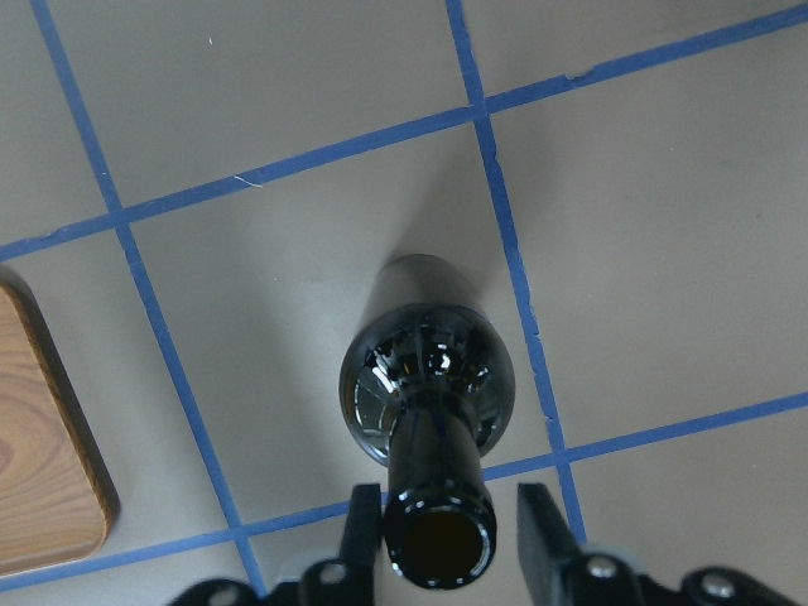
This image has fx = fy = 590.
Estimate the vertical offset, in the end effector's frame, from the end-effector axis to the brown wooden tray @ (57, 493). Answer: down: 11.2 centimeters
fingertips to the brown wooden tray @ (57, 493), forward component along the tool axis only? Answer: ~25.9 centimeters
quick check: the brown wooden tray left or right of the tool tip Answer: left
